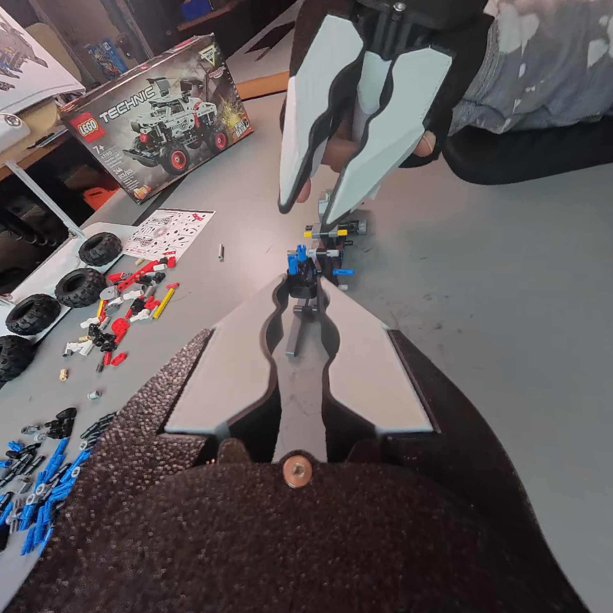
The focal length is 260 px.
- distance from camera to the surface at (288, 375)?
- 21.1 centimeters
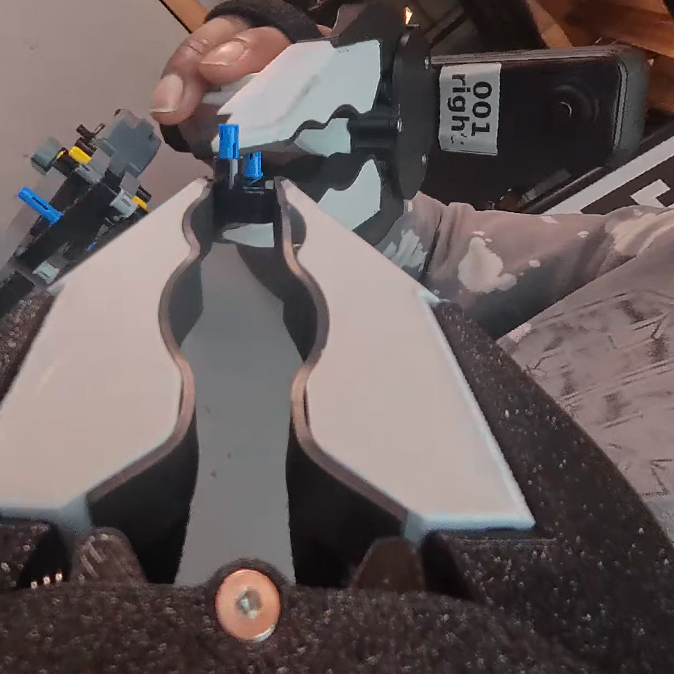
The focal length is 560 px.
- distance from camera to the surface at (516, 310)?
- 44.8 centimeters
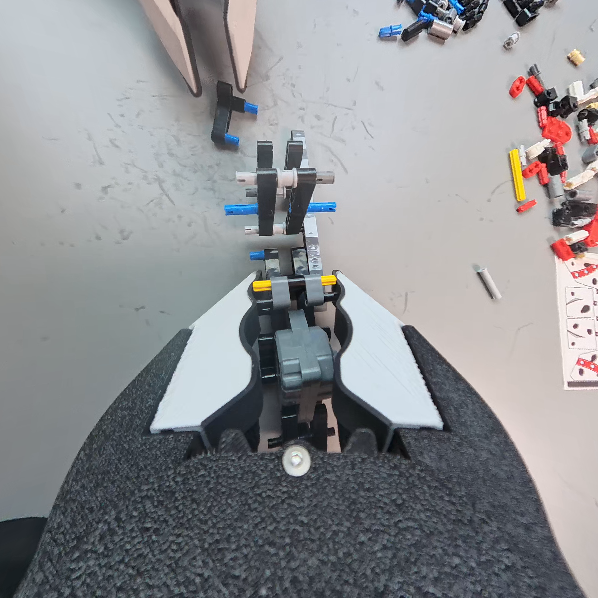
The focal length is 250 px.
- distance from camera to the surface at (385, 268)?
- 17.2 centimeters
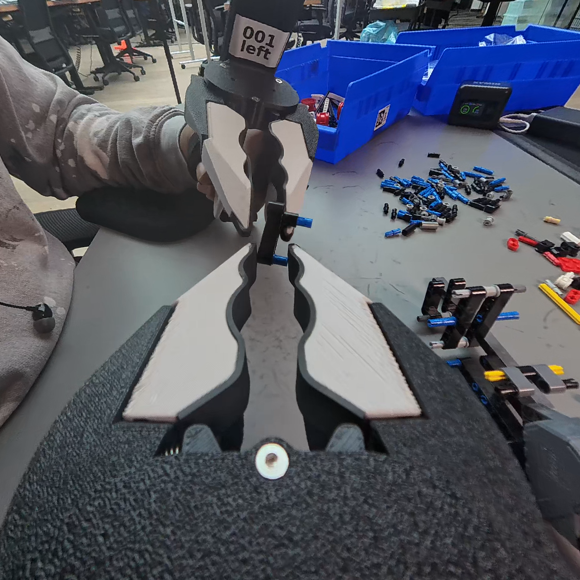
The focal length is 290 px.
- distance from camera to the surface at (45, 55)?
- 237.9 centimeters
